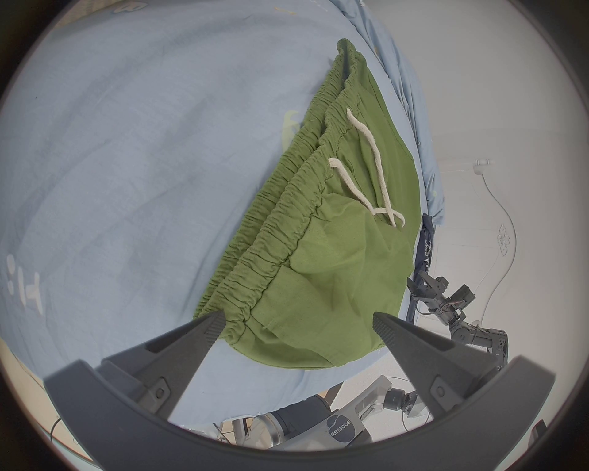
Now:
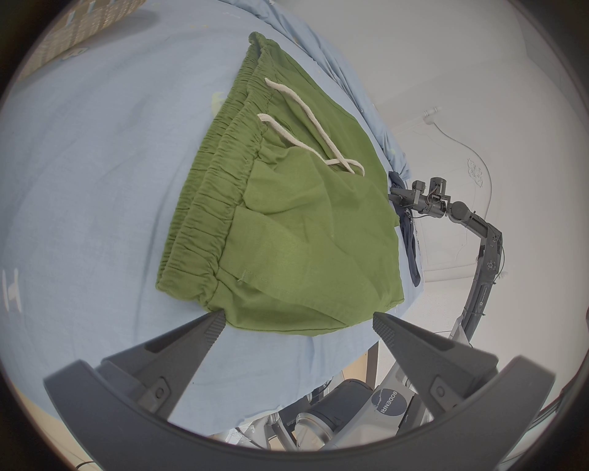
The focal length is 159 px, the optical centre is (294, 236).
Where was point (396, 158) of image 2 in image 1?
[435, 200]
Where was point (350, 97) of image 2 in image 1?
[412, 125]
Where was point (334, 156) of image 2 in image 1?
[383, 205]
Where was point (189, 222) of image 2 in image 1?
[233, 277]
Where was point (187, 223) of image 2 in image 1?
[231, 277]
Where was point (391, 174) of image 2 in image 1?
[425, 217]
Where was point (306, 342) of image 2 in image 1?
[299, 373]
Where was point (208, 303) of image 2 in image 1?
[232, 344]
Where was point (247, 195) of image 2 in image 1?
[294, 257]
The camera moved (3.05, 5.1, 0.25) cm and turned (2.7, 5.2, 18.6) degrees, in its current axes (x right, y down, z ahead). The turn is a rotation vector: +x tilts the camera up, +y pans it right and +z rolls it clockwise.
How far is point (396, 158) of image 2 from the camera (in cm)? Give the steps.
Same point in image 1: (435, 200)
Lens distortion: too large to triangulate
Depth by eye ≈ 69.5 cm
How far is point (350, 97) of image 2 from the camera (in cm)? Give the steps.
Same point in image 1: (412, 125)
Lens distortion: too large to triangulate
Depth by eye ≈ 53.7 cm
